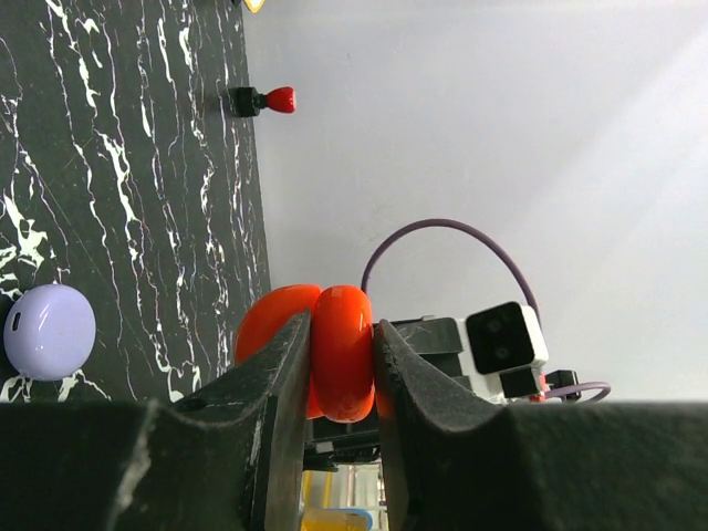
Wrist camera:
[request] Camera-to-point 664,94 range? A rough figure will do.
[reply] Its depth is about 0.66 m.
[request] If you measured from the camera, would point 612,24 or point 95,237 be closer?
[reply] Point 95,237 is the nearer one.
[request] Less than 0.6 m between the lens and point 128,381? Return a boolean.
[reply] True
